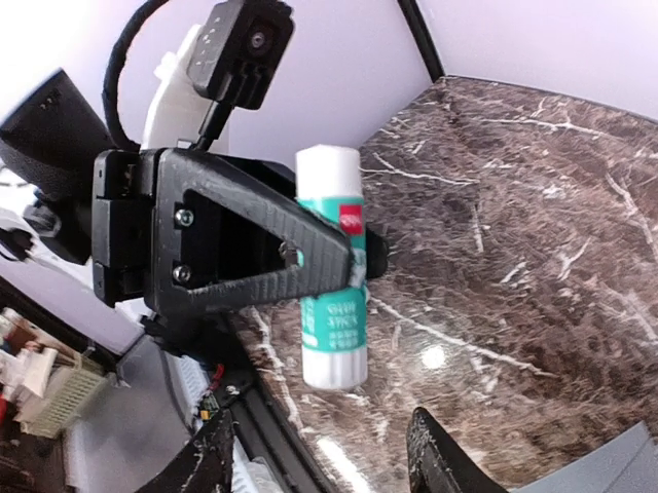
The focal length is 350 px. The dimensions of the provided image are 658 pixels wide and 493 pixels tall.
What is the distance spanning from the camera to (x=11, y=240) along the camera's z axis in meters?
0.326

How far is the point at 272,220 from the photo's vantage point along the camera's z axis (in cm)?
10.7

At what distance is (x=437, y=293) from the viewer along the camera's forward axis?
1.362ft

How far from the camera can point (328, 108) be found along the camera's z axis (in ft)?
2.253

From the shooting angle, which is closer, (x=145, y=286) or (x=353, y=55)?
(x=145, y=286)

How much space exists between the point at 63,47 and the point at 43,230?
15.82 inches

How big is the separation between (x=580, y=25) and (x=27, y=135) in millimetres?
711

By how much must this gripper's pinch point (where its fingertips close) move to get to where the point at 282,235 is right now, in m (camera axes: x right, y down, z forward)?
(-0.012, -0.055, 0.013)

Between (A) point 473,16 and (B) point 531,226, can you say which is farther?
(A) point 473,16

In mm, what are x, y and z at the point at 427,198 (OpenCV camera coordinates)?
(166, -74, 523)

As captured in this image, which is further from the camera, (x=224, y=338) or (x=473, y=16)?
(x=473, y=16)

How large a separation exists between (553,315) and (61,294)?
78.7 cm

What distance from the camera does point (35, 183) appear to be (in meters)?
0.154

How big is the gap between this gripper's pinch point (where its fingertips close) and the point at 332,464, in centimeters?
31.1

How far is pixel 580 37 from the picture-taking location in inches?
16.07

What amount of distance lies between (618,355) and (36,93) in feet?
1.645

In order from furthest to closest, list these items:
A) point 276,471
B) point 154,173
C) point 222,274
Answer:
point 276,471
point 222,274
point 154,173

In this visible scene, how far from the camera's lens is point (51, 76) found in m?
0.136

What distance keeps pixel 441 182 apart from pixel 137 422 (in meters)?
0.662

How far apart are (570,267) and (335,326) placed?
36.7 cm

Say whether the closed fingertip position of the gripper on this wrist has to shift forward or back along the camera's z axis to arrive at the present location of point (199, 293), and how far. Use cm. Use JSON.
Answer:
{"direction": "forward", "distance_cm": 2.7}

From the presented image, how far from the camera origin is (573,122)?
457mm

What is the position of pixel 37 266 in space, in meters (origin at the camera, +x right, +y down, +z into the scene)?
(-0.520, 0.036, 0.505)

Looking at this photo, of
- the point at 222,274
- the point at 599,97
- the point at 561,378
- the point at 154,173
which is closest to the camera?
the point at 154,173

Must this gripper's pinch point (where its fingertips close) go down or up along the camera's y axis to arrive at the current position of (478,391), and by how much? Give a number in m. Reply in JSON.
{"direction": "down", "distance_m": 0.097}

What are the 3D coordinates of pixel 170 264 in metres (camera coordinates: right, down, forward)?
(-0.055, 0.007, 0.122)

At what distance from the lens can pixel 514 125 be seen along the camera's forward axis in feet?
1.713
